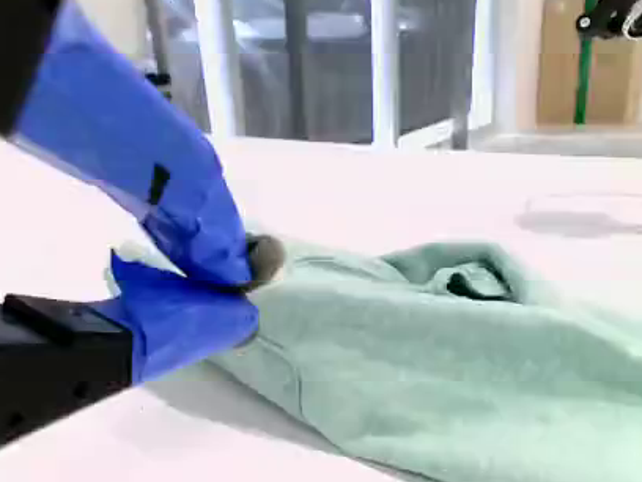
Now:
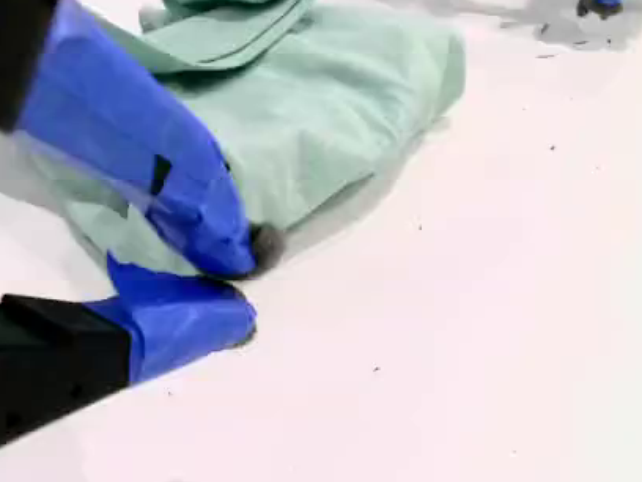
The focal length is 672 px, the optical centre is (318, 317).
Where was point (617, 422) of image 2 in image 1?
out of view
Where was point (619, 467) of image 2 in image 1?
out of view
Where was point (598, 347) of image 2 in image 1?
out of view
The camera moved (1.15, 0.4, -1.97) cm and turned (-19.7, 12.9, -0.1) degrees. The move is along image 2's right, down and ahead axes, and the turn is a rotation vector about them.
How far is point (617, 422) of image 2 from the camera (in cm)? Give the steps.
Match in image 1: out of view, so can't triangulate
Estimated depth ≈ 16.5 cm
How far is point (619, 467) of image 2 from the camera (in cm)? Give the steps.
Match in image 1: out of view, so can't triangulate
Estimated depth ≈ 15.5 cm
